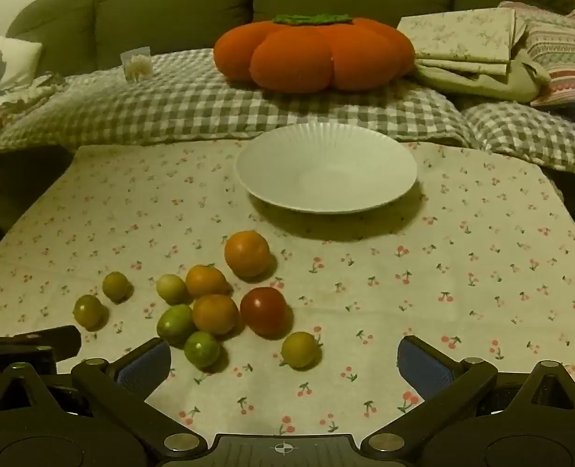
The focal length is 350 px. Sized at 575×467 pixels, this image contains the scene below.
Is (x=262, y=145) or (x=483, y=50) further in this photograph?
(x=483, y=50)

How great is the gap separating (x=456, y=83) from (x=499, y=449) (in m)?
0.697

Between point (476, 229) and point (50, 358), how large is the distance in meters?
0.399

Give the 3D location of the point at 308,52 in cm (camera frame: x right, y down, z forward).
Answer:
(3.1, -27.2, 47.5)

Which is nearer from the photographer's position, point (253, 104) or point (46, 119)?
point (253, 104)

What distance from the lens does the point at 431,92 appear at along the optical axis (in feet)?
1.928

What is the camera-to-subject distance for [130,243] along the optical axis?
369 millimetres

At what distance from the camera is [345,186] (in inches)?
16.51

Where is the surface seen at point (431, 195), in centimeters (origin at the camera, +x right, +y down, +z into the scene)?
(17.8, -4.9, 40.7)

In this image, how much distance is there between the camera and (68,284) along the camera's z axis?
323mm

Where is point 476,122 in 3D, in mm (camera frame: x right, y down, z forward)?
(346, -208, 553)

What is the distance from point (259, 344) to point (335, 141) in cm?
30.8

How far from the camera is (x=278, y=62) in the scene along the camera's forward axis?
48.0 centimetres

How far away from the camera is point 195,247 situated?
0.351 meters

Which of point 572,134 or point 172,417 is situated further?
point 572,134

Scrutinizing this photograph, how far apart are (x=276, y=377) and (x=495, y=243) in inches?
10.71

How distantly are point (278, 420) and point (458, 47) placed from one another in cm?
71.6

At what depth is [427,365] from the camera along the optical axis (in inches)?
3.98

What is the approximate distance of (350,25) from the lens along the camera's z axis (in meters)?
0.515

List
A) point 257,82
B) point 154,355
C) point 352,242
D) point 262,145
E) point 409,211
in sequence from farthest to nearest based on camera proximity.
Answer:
1. point 257,82
2. point 262,145
3. point 409,211
4. point 352,242
5. point 154,355

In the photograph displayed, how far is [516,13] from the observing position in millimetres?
535

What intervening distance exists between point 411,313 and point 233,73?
0.471m

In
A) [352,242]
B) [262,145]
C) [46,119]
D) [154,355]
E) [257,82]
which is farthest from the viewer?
[46,119]
